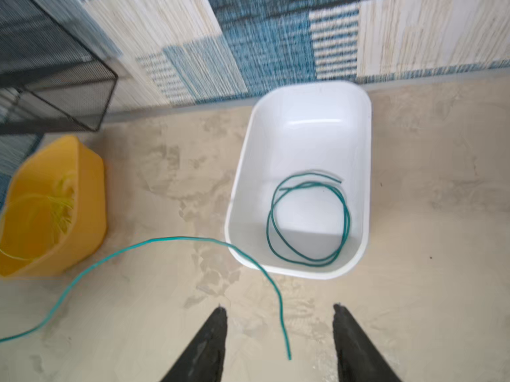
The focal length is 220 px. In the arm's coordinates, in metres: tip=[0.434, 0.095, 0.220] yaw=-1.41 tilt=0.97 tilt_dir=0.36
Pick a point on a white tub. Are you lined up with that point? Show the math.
White tub: pixel (308, 131)
Going straight down, the gripper lands at: (323, 320)
Gap right in the picture ≈ 0.003 m
Gap up in the picture ≈ 0.255 m
Picture right, in the arm's axes = (cos(yaw), sin(yaw)) = (cos(-1.41), sin(-1.41)) = (0.160, -0.987)
Picture up, in the arm's axes = (-sin(yaw), cos(yaw)) = (0.987, 0.160)
Move = gap right * picture right + gap up * picture up = 0.003 * (0.160, -0.987) + 0.255 * (0.987, 0.160) = (0.252, 0.038) m
Goal = tip + move = (0.434, 0.095) + (0.252, 0.038) = (0.686, 0.133) m
Distance to move = sqrt(0.252^2 + 0.038^2) = 0.255 m
Lined up (within 0.02 m)? 0.255 >= 0.02, so no
